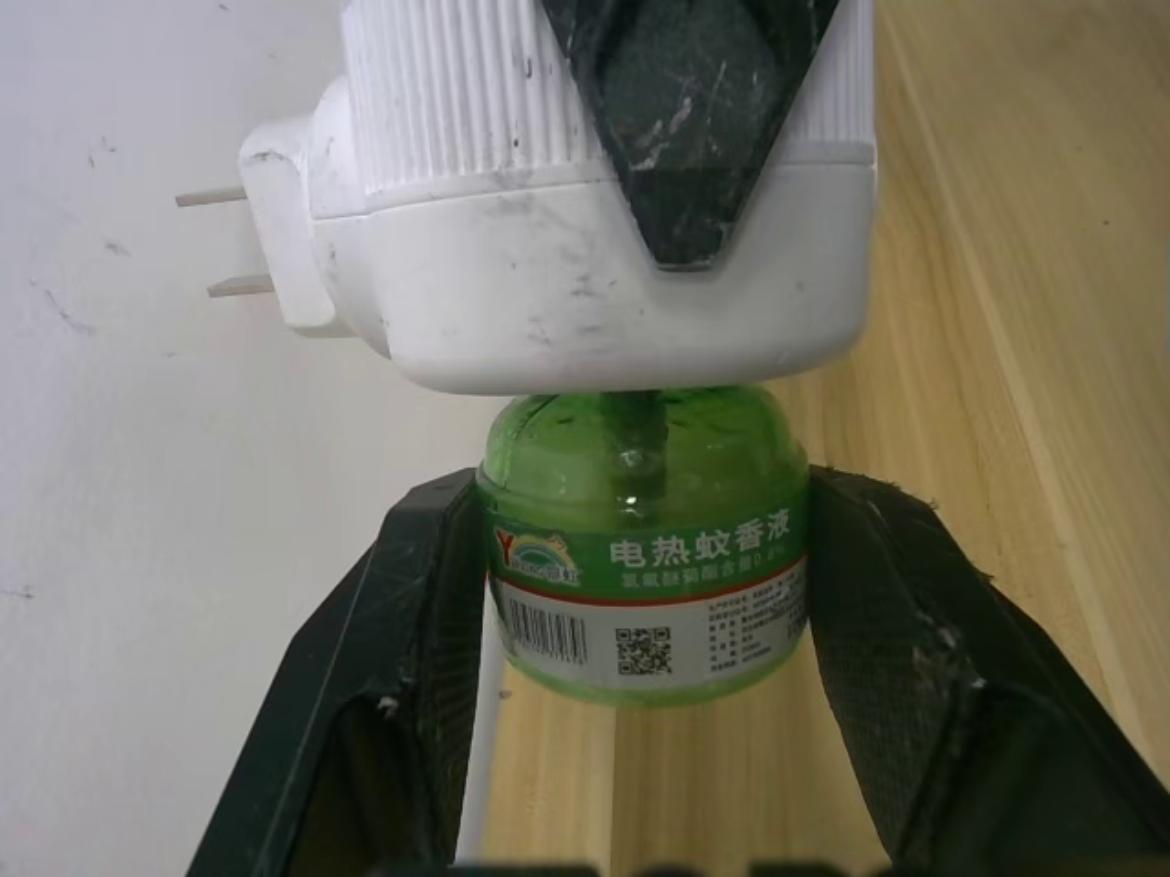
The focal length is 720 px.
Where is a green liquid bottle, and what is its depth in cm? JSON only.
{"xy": [644, 563], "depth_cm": 7.6}
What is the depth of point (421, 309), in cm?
6.5
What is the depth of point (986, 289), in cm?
24.4
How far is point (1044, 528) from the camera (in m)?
0.19
